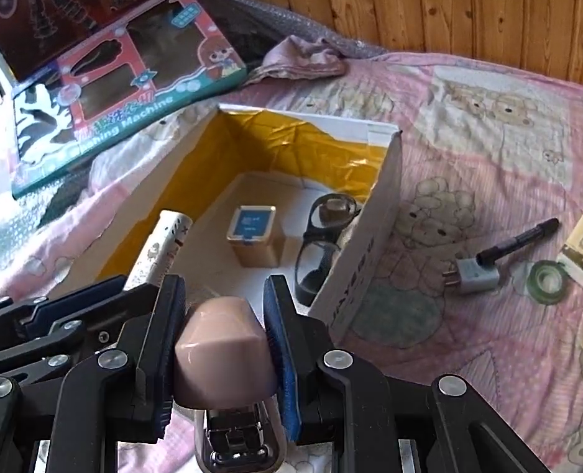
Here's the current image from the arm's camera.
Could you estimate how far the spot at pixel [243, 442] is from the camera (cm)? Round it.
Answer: 9 centimeters
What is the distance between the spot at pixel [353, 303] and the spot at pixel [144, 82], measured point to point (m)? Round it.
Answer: 0.53 meters
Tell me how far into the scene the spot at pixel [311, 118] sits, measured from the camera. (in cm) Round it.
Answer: 39 centimeters
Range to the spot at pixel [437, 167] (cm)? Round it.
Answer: 46 centimeters
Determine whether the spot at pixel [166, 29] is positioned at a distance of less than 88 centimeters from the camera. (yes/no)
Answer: yes
